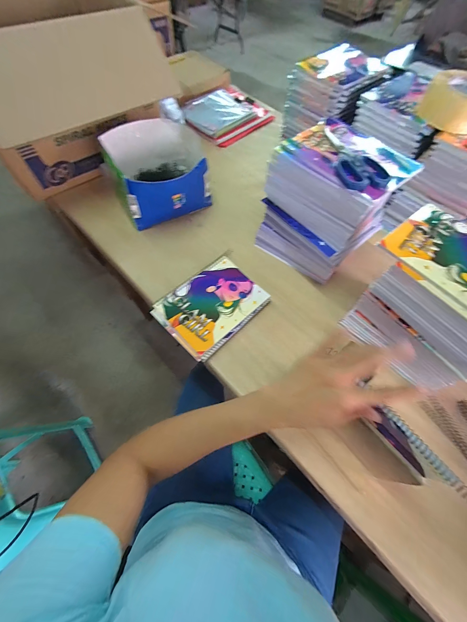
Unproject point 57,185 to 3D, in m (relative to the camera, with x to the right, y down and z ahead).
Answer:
(-0.486, -0.347, 0.684)

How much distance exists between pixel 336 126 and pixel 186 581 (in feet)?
2.25

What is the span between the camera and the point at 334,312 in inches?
21.45

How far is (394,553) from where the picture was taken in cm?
36.0

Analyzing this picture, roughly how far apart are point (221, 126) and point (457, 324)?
92.0 cm

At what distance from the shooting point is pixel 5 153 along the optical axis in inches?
21.95

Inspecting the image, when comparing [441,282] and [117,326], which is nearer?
[441,282]

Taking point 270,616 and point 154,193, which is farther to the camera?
point 154,193

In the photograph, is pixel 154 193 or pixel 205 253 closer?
pixel 154 193

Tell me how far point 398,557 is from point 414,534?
41 millimetres

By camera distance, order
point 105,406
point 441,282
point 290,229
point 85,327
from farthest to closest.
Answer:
point 85,327, point 105,406, point 290,229, point 441,282

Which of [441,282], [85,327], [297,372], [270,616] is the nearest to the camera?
[270,616]

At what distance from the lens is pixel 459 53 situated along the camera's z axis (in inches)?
68.12

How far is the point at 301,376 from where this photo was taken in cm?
29.7

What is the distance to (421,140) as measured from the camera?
0.52m

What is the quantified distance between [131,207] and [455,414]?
782mm

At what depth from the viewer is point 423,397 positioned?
46.5 centimetres

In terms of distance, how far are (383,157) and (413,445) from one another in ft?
1.52

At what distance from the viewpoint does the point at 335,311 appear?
0.55 m

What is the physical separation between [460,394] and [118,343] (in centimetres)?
152.3

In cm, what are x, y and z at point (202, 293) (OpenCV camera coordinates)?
(-6.5, -3.7, 52.9)

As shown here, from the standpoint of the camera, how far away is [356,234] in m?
0.49

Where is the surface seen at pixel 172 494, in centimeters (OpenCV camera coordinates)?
(-12.6, 38.0, 51.1)
